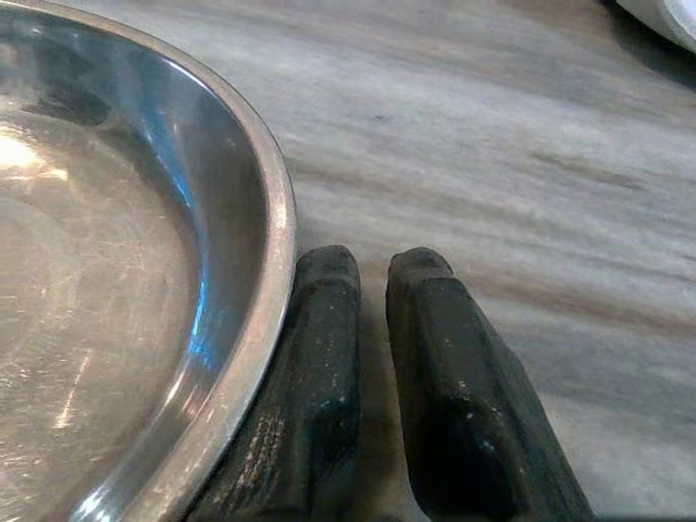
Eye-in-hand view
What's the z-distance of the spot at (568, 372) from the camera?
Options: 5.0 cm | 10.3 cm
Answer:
10.3 cm
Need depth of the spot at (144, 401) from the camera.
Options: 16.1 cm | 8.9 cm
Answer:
8.9 cm
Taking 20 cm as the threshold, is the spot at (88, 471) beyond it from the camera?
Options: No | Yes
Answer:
No
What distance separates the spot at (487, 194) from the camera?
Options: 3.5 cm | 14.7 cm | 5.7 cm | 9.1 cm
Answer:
14.7 cm
